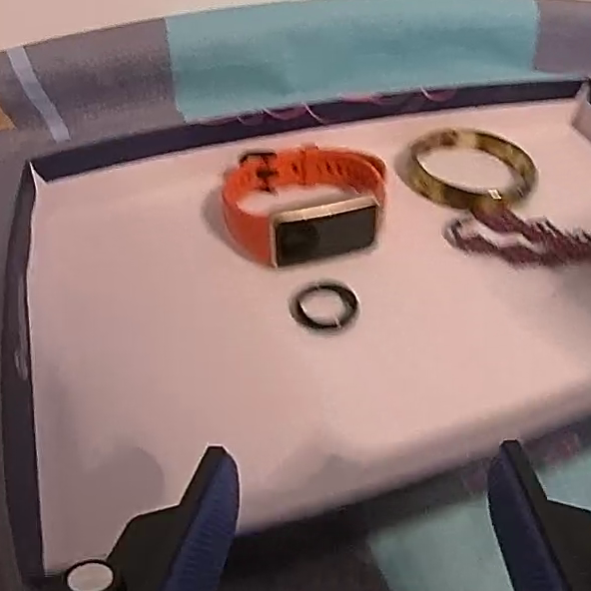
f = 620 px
Determine whether the orange smartwatch is wider than 1 inch. Yes or no?
Yes.
